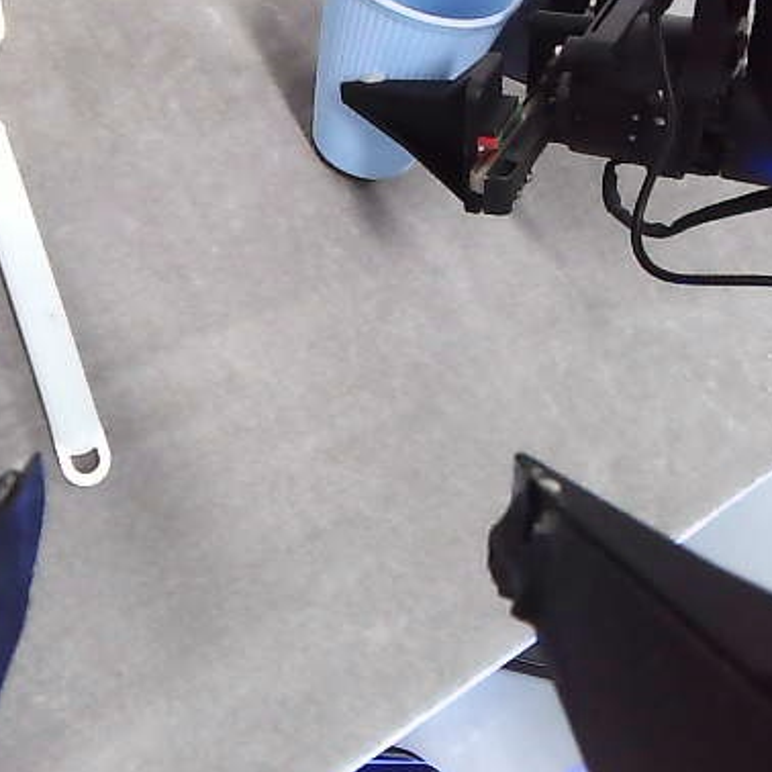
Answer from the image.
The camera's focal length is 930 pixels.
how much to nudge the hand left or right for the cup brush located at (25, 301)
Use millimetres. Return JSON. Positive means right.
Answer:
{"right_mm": -101}
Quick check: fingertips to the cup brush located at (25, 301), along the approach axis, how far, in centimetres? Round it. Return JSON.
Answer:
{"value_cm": 23}
